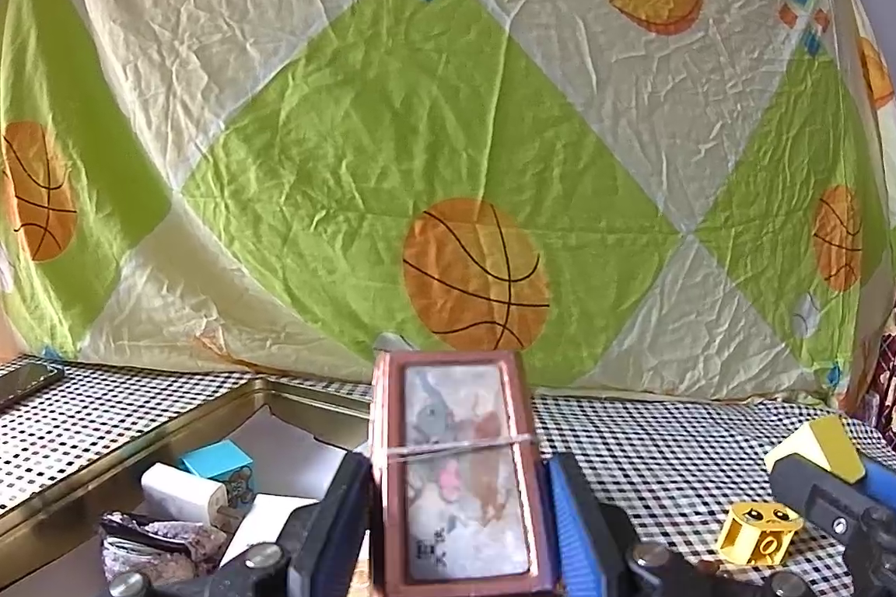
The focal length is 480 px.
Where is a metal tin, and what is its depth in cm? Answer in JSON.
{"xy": [516, 579], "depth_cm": 9.6}
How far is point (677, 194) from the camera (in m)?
0.473
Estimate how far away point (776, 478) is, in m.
0.135
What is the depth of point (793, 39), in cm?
43.9
